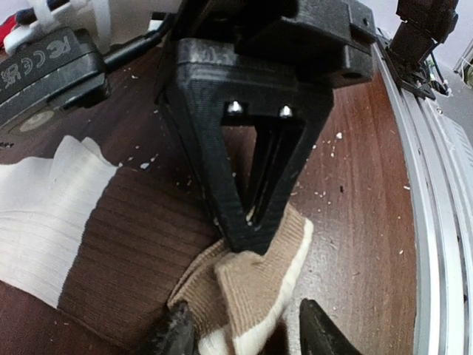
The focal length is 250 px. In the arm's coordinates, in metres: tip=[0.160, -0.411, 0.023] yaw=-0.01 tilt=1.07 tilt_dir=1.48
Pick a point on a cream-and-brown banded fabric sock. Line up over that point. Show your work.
Cream-and-brown banded fabric sock: at (250, 285)
Going straight down, the gripper lands at: (245, 311)
Error right in the picture ≈ 0.001 m
Error up in the picture ≈ 0.010 m
Picture right, in the arm's axes = (cos(yaw), sin(yaw)) = (cos(-0.01), sin(-0.01)) = (1.000, -0.010)
Picture up, in the arm's axes = (-sin(yaw), cos(yaw)) = (0.010, 1.000)
Move = error right × picture right + error up × picture up = 0.001 × (1.000, -0.010) + 0.010 × (0.010, 1.000) = (0.001, 0.010) m
New position = tip + move = (0.160, -0.411) + (0.001, 0.010) = (0.161, -0.401) m
Distance to move = √(0.001² + 0.010²) = 0.010 m
Lined up before moving (within 0.02 m)? 0.010 < 0.02, so yes
